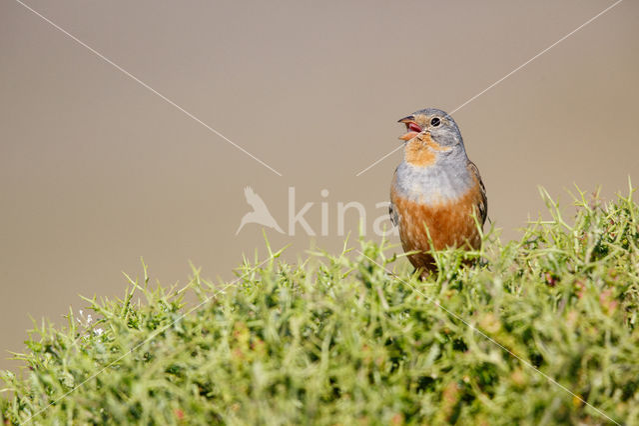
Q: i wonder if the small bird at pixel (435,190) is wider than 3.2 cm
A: Yes.
